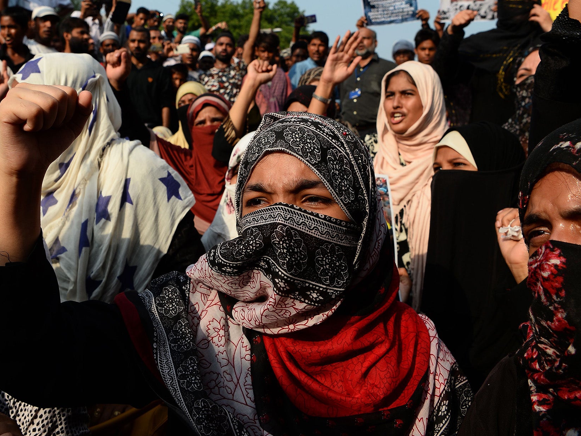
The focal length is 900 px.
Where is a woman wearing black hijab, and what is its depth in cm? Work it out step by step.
Position in the image: (472, 247)
Opposite edges: (472, 124), (474, 389)
Apparent size = √((474 - 472)² + (389 - 124)²) = 265 px
Physical size ≈ 87.4 cm
Depth = focal length × physical size / apparent size = 900 × 87.4 / 265 = 296.8 cm
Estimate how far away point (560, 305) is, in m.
2.122
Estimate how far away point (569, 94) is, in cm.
239.0
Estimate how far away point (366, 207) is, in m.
2.400
